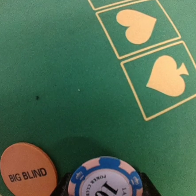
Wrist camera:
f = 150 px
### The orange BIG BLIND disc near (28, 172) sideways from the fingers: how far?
Estimate: 5.5 centimeters left.

